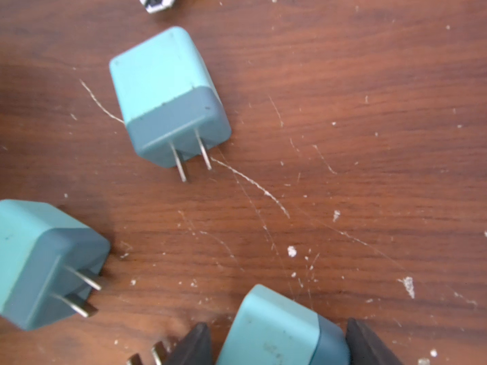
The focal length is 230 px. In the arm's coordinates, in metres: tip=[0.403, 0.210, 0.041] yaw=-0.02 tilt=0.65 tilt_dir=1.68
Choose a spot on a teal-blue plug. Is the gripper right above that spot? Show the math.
Teal-blue plug: pixel (277, 353)
Going straight down, the gripper lands at: (272, 336)
Gap right in the image ≈ 0.003 m
Gap up in the image ≈ -0.001 m
Image right, in the arm's axes = (cos(yaw), sin(yaw)) = (cos(-0.02), sin(-0.02)) = (1.000, -0.020)
Image up, in the arm's axes = (-sin(yaw), cos(yaw)) = (0.020, 1.000)
Move = gap right × image right + gap up × image up = 0.003 × (1.000, -0.020) + (-0.001) × (0.020, 1.000) = (0.003, -0.001) m
Target = tip + move = (0.403, 0.210) + (0.003, -0.001) = (0.406, 0.209) m
Distance to move = √(0.003² + (-0.001)²) = 0.003 m
Lined up (within 0.02 m)? 0.003 < 0.02, so yes
